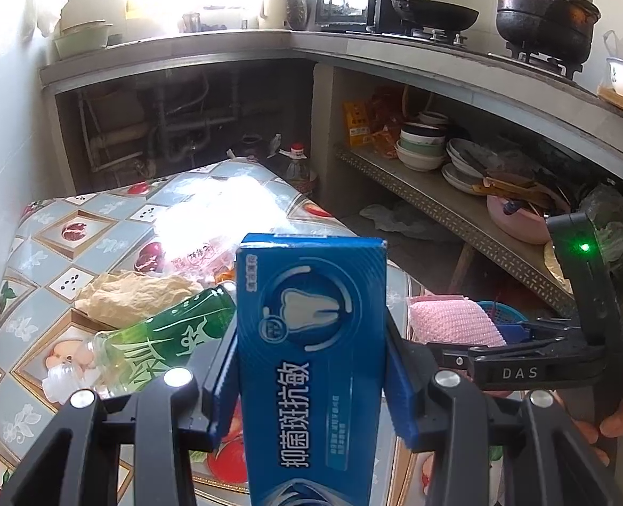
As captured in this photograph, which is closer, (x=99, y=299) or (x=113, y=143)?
(x=99, y=299)

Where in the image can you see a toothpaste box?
(313, 359)

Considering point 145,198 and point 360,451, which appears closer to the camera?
point 360,451

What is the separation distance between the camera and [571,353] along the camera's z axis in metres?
0.13

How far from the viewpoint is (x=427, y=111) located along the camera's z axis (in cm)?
124.3

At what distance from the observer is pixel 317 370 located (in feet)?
0.30

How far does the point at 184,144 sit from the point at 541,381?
5.116 feet

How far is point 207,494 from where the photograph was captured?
0.21 metres

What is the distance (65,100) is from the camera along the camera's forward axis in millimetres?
886

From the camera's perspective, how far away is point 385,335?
0.10 m

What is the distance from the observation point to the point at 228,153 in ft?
4.20

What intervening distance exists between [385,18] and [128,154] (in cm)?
130.1

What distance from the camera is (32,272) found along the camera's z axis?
0.37 m

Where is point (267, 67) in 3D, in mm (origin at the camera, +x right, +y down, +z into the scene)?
(-205, -860, 1345)

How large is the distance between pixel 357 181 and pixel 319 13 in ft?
2.81

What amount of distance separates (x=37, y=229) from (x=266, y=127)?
127.0cm

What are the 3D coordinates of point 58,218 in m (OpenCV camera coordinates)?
(-0.484, -0.059, 0.490)

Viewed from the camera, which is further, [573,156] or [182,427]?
[573,156]
